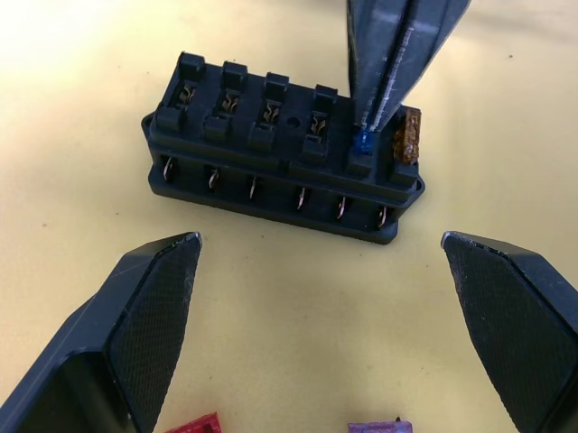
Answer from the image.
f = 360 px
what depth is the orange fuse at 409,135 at about 0.114 meters
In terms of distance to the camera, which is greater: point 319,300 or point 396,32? point 319,300
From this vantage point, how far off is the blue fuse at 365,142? about 0.112 meters
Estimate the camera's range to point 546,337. about 0.062 meters
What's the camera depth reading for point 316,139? about 0.118 meters
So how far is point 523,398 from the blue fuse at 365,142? about 0.077 meters
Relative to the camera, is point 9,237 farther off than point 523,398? yes
